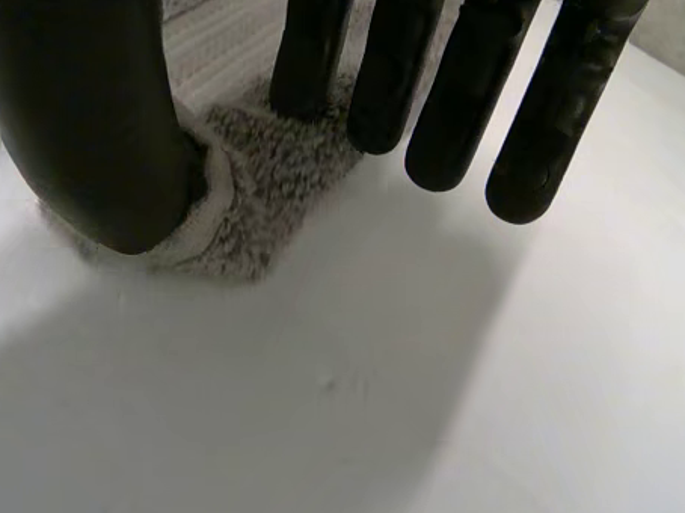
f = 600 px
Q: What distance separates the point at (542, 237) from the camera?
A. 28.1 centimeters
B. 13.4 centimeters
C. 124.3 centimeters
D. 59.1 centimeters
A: A
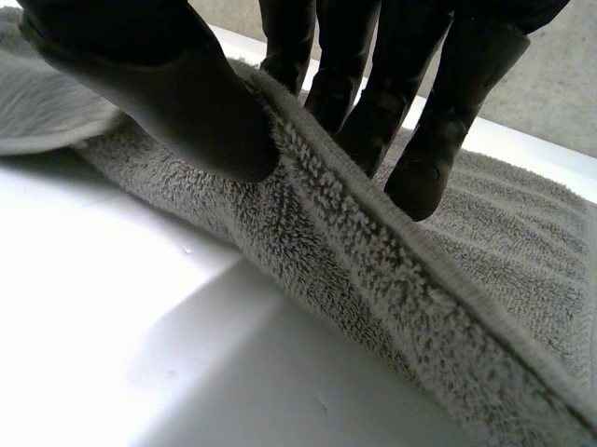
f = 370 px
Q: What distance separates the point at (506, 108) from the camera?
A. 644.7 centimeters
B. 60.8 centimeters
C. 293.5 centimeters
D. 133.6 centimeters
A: B
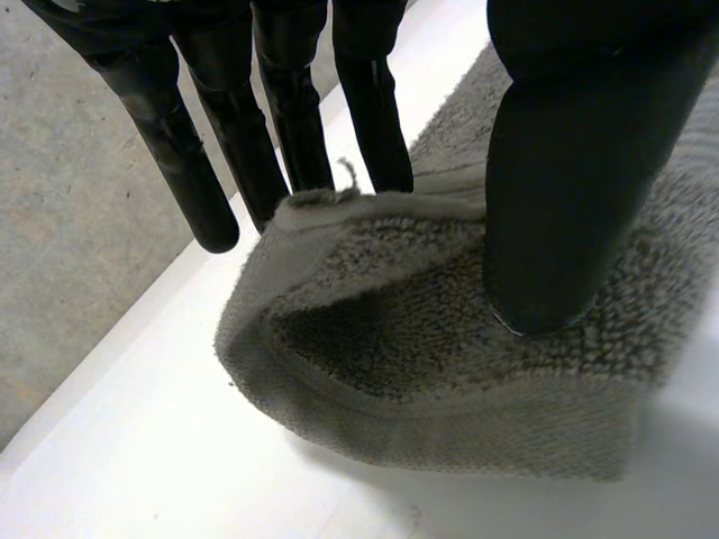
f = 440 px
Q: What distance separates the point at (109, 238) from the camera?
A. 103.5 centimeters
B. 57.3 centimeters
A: B
